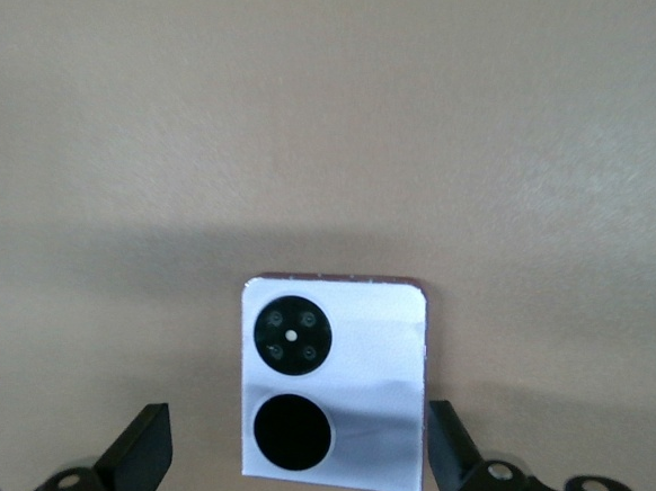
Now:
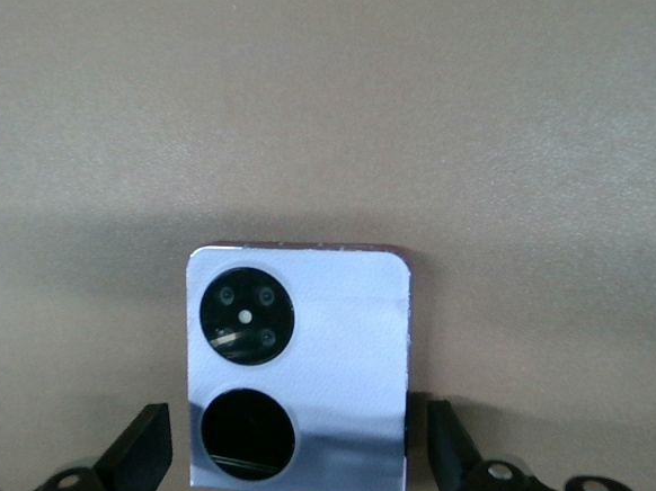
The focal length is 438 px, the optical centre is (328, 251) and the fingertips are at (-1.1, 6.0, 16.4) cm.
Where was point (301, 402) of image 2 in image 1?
[336, 406]
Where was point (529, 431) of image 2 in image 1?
[536, 413]
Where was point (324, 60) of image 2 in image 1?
[355, 124]
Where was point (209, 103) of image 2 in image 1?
[259, 156]
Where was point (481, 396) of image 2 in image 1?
[492, 385]
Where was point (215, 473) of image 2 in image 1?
[264, 464]
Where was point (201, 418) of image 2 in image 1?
[253, 418]
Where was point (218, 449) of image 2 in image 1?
[266, 444]
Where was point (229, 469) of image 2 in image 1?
[276, 461]
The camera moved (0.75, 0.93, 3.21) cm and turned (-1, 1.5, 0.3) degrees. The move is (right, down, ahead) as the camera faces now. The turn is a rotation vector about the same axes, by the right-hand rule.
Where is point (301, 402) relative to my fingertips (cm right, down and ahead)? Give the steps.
Same point in image 1: (336, 406)
Lens distortion: small
Corrected for the turn = (336, 406) rotated by (1, -1.5, -0.3) degrees = (325, 397)
Shift in x = 325 - 301 = 24 px
Pixels from centre = 325 - 328 = -3 px
Depth = (focal length * move right - pixels from centre * move ahead) / shift = (438 * 0.75 - (-3) * 3.21) / 24 = (328.5 - (-9.63)) / 24 = 338.13 / 24 = 14.1 cm
Right of the camera = (x - centre x) * depth / focal length = (301 - 328) * 14.1 / 438 = -0.9 cm
Down from the camera = (y - centre y) * depth / focal length = (402 - 251) * 14.1 / 438 = 4.9 cm
Offset = (right, down, depth) - fingertips = (-0.9, 4.9, 14.1) - (-1.1, 6.0, 16.4) = (0.2, -1.1, -2.3) cm
Between the fingers? maybe
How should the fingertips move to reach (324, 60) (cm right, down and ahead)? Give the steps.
Same point in image 1: (355, 124)
Lens distortion: small
Corrected for the turn = (355, 124) rotated by (1, -1.5, -0.3) degrees = (343, 116)
Shift in y = 116 - 60 = 56 px
Pixels from centre = 116 - 251 = -135 px
Depth = (focal length * move down - pixels from centre * move ahead) / shift = (438 * 0.93 - (-135) * 3.21) / 56 = (407.34 - (-433.35)) / 56 = 840.69 / 56 = 15.0 cm
Right of the camera = (x - centre x) * depth / focal length = (324 - 328) * 15.0 / 438 = -0.1 cm
Down from the camera = (y - centre y) * depth / focal length = (60 - 251) * 15.0 / 438 = -6.5 cm
Offset = (right, down, depth) - fingertips = (-0.1, -6.5, 15.0) - (-1.1, 6.0, 16.4) = (1.0, -12.5, -1.4) cm
Between the fingers? no
